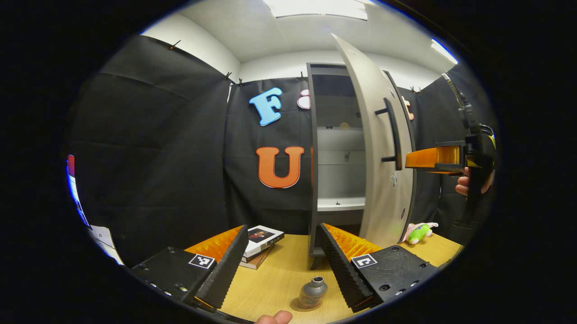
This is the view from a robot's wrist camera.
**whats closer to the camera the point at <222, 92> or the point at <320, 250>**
the point at <320, 250>

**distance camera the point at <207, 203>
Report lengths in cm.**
73.9 centimeters

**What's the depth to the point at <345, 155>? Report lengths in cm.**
64.5 centimeters

